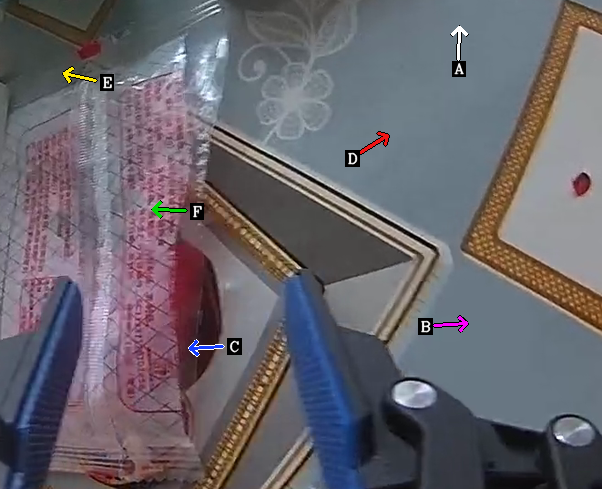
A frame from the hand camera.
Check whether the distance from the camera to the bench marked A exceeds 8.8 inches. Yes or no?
no

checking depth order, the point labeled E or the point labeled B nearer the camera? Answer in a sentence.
Between the point labeled E and the point labeled B, the one closer to the camera is the point labeled B.

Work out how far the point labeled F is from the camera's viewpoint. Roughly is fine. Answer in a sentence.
Along the camera's viewing axis, the point labeled F is 6 inches out.

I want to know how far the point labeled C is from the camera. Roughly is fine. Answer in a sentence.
Measured from the camera, the point labeled C is 6 inches away.

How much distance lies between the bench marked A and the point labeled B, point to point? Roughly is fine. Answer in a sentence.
distance from the bench marked A to the point labeled B is roughly 3 inches

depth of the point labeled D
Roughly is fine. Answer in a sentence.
The estimated depth of the point labeled D from the camera is 5 inches.

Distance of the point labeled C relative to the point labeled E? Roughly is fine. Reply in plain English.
Straight-line distance, the point labeled E to the point labeled C: 4 inches.

